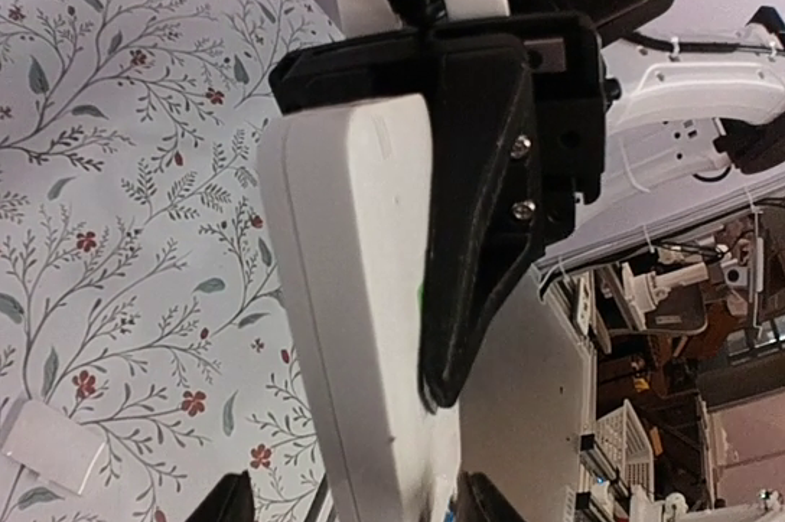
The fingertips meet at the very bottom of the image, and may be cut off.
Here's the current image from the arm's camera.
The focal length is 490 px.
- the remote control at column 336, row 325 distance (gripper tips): 5 cm.
